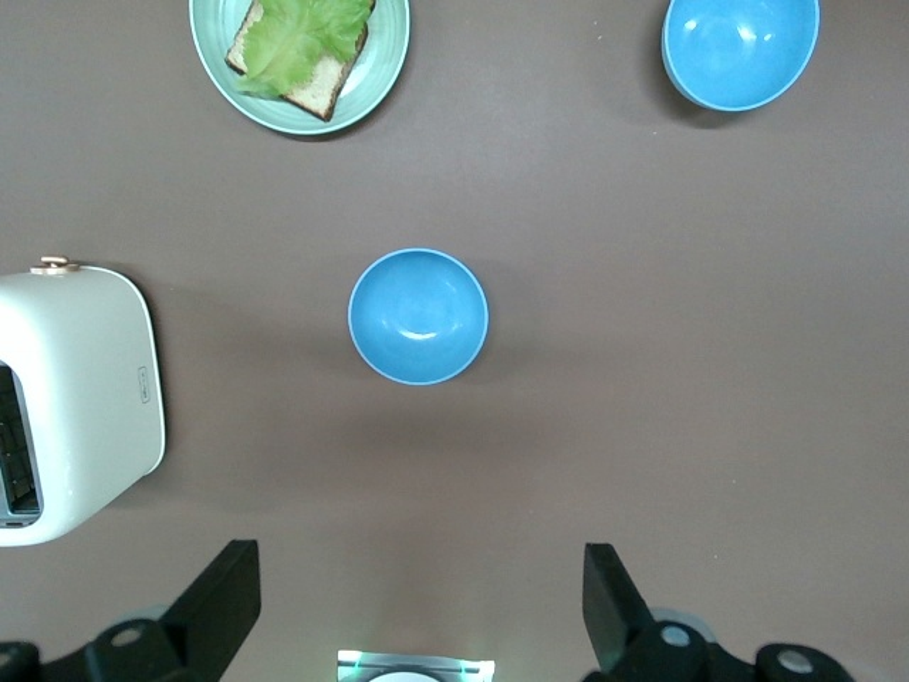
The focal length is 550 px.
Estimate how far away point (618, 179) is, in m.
0.554
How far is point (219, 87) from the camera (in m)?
0.509
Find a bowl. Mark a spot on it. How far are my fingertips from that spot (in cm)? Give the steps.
Where the fingertips would meet: at (424, 555), depth ≈ 16.4 cm
Bowl: at (418, 311), depth ≈ 57.3 cm
Ahead = object depth − fingertip depth = 57.3 − 16.4 = 40.9 cm
Right of the fingertips ≈ -3.2 cm
Down from the fingertips ≈ -9.9 cm
Total distance = √(ahead² + right² + down²) = √(40.9² + (-3.2)² + (-9.9)²) = 42.2 cm
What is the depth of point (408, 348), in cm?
57.4
